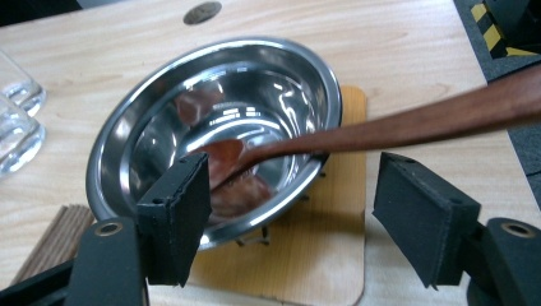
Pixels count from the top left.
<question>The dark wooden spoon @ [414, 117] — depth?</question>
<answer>8.2 centimetres, roughly.</answer>
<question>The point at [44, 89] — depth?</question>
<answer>31.2 centimetres, roughly.</answer>
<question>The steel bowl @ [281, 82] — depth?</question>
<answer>17.1 centimetres, roughly.</answer>
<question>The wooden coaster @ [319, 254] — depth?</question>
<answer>13.6 centimetres, roughly.</answer>
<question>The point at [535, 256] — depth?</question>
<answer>5.4 centimetres, roughly.</answer>
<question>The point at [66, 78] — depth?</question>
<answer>32.3 centimetres, roughly.</answer>
